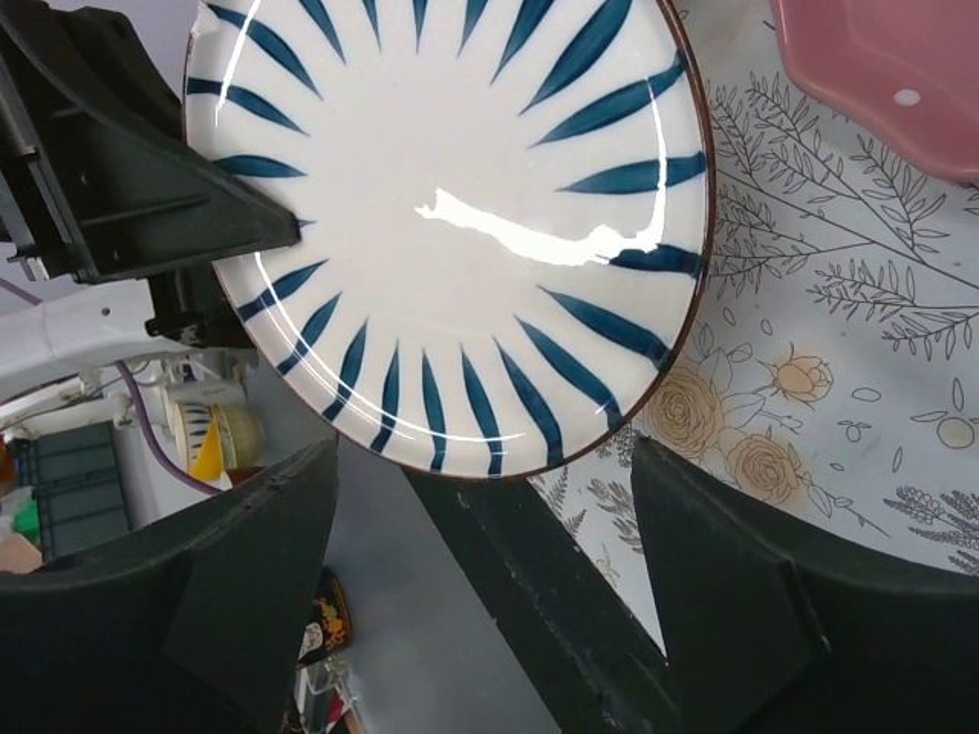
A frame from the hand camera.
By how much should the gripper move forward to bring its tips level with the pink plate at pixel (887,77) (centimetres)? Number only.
8.3
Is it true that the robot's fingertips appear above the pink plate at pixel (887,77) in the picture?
no
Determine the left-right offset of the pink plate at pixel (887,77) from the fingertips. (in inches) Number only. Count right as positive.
4.3
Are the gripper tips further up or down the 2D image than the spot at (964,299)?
down
